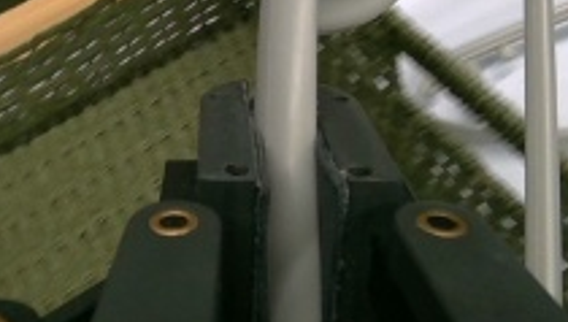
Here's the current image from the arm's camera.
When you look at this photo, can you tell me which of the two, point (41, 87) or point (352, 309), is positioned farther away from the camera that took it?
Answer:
The farther one is point (41, 87).
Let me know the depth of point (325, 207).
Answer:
8.7 centimetres, roughly.
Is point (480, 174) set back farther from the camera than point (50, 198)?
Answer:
no
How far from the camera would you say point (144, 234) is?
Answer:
The depth is 7.1 centimetres.
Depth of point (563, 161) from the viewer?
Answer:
Approximately 21.1 centimetres.
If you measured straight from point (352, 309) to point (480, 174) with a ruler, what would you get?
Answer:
About 19.3 centimetres, straight-line.
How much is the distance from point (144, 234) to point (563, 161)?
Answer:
Close to 17.8 centimetres.
